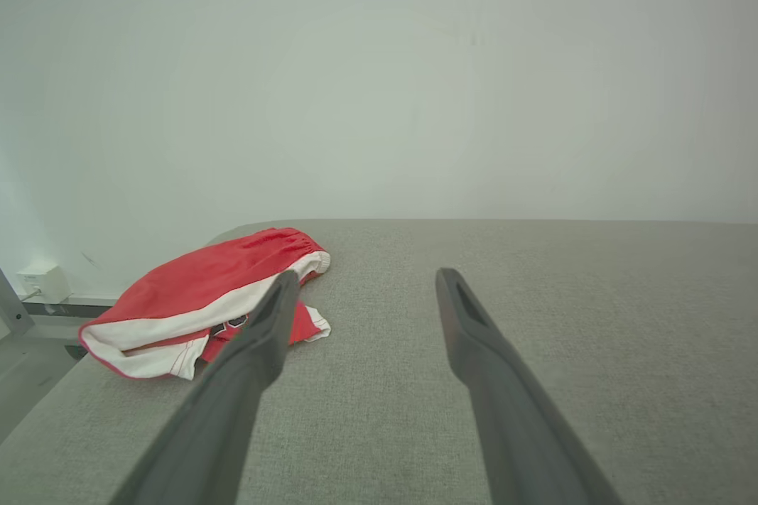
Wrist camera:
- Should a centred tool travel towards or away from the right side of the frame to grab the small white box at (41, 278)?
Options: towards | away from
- away from
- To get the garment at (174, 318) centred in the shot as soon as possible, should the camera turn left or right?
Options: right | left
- left
